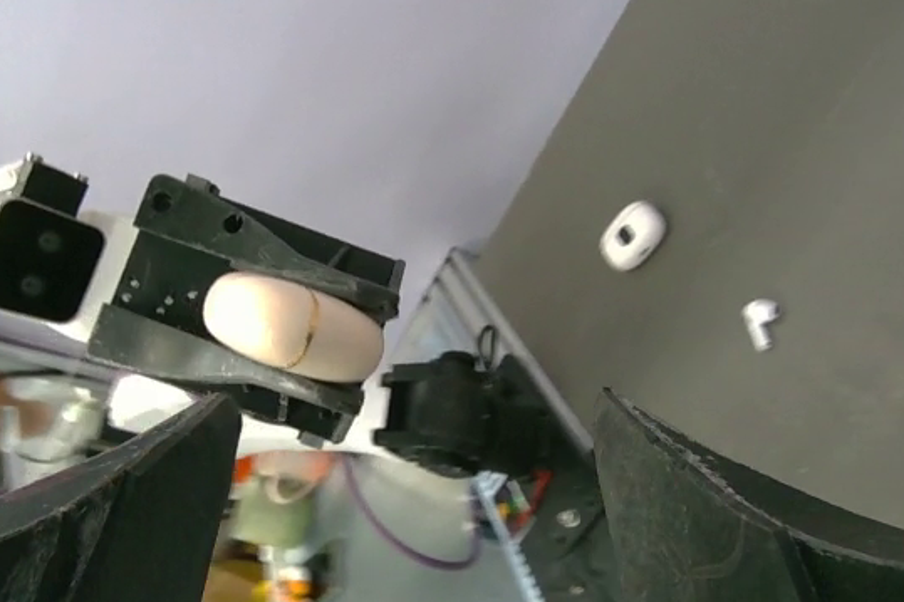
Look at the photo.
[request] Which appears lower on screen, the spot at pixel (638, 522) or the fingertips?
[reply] The spot at pixel (638, 522) is lower in the picture.
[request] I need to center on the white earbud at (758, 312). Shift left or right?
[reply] To line up with the white earbud at (758, 312), the gripper must shift right.
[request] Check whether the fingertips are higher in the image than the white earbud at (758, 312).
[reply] No.
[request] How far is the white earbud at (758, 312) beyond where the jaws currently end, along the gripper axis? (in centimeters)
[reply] The remaining forward travel before the fingers are even with the white earbud at (758, 312) is 19.4 cm.
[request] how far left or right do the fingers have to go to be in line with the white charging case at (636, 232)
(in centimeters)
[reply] In the left-right direction, the white charging case is displaced from the claw by 16.6 cm to the right.
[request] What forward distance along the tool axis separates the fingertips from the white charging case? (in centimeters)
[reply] Measured along the approach axis, the fingertips are short of the white charging case by 30.6 cm.
